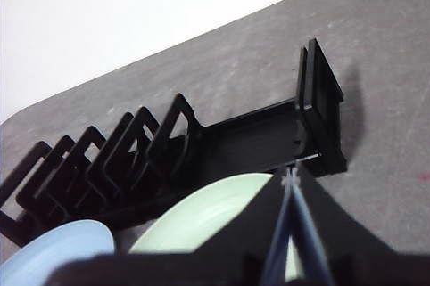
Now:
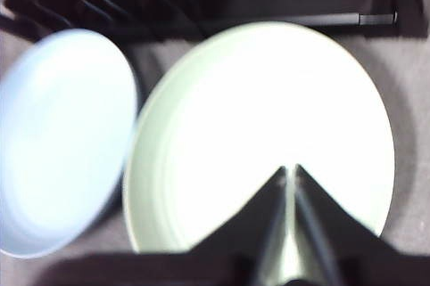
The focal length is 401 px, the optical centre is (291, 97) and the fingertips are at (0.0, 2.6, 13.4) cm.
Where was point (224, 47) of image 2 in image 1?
[199, 196]
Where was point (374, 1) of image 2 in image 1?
[304, 147]
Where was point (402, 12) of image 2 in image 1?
[324, 151]
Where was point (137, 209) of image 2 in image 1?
out of view
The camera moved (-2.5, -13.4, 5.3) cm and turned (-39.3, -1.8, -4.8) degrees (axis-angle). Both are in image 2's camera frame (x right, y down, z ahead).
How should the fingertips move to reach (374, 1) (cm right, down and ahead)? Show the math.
In image 1: (304, 147)
Lens distortion: small
Corrected for the turn = (304, 147) rotated by (39.3, 1.8, 4.8) degrees = (329, -153)
Shift in y = -153 - 1 = -154 px
Pixels from centre = -153 - 97 = -250 px
Depth = (focal length * move down - pixels from centre * move ahead) / shift = (401 * (-13.4) - (-250) * 5.3) / (-154) = (-5373.4 - (-1325)) / (-154) = -4048.4 / (-154) = 26.3 cm
Right of the camera = (x - centre x) * depth / focal length = (374 - 291) * 26.3 / 401 = 5.4 cm
Down from the camera = (y - centre y) * depth / focal length = (1 - 97) * 26.3 / 401 = -6.3 cm
From the fingertips = (right, down, depth) - fingertips = (5.4, -6.3, 26.3) - (0.0, 2.6, 13.4) = (5.4, -8.9, 12.9) cm
Between the fingers? no
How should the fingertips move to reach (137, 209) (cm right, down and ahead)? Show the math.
In image 1: out of view, so can't triangulate
Estimated depth ≈ 28.4 cm
Right of the camera = (x - centre x) * depth / focal length = (137 - 291) * 28.4 / 401 = -10.9 cm
Down from the camera = (y - centre y) * depth / focal length = (209 - 97) * 28.4 / 401 = 7.9 cm
From the fingertips = (right, down, depth) - fingertips = (-10.9, 7.9, 28.4) - (0.0, 2.6, 13.4) = (-10.9, 5.3, 15.0) cm
Between the fingers? no
